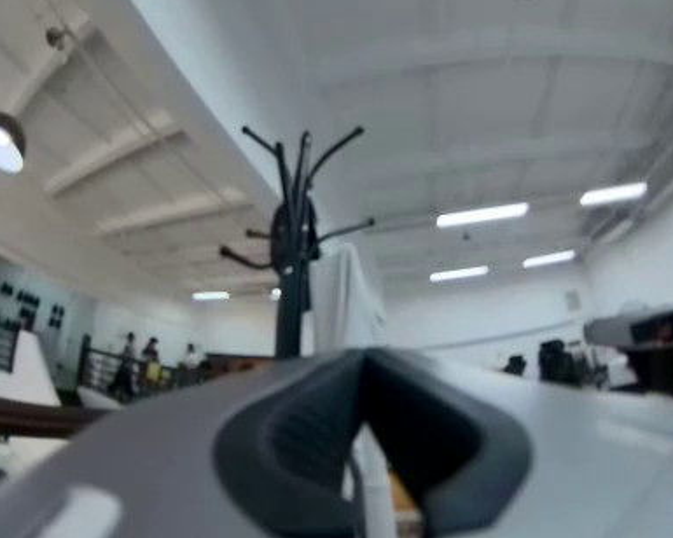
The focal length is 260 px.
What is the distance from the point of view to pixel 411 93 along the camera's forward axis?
91.49 inches

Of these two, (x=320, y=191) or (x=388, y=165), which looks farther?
(x=388, y=165)

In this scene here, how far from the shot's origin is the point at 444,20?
1.555 m

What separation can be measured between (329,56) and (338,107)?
60.2cm

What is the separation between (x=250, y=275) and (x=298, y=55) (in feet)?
16.958

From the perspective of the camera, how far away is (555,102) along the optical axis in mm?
2149

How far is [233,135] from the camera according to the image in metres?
1.135

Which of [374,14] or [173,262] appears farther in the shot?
[173,262]

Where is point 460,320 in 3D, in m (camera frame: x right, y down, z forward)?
(2.844, 1.272, 5.792)

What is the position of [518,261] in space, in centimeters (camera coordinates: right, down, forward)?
(409.1, -4.8, 520.9)

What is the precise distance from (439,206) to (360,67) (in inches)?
112.62

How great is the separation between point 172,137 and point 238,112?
2411 mm

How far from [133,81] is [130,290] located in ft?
16.401

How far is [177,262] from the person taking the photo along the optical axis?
18.891 feet

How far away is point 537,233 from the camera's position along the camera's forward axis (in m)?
4.841

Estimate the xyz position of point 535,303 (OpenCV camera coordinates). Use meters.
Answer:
(4.626, 0.974, 5.298)

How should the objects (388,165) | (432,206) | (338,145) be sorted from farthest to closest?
1. (432,206)
2. (388,165)
3. (338,145)

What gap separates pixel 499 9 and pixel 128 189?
564.4cm

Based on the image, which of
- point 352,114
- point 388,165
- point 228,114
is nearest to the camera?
point 228,114

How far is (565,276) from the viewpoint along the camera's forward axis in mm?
5181

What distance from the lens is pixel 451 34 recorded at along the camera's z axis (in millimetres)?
1667

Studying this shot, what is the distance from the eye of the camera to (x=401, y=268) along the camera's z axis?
5.985m
